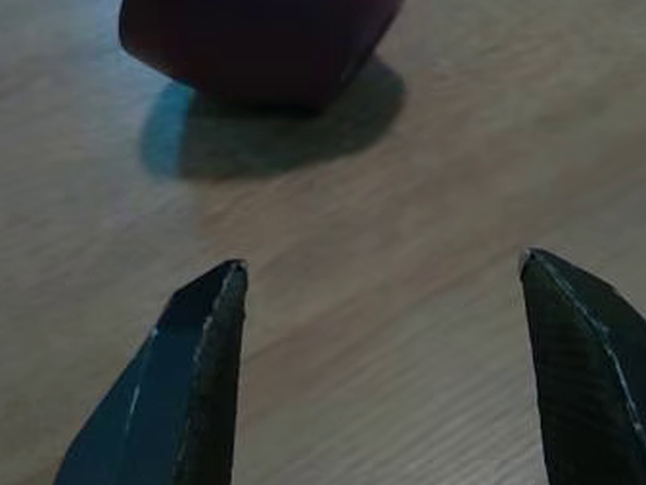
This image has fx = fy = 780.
far object the spot at pixel x=142, y=202 vs the spot at pixel x=156, y=332:
spot at pixel x=142, y=202
depth to the spot at pixel x=125, y=184 (cm):
24.0
the spot at pixel x=0, y=482 depth estimate (cm):
18.5
Distance (the spot at pixel x=125, y=184, the spot at pixel x=8, y=115) (cm):
6.0
the spot at pixel x=393, y=278/the spot at pixel x=8, y=115 closer to camera:
spot at pixel x=393, y=278
the spot at pixel x=96, y=282 depth (cm):
21.8
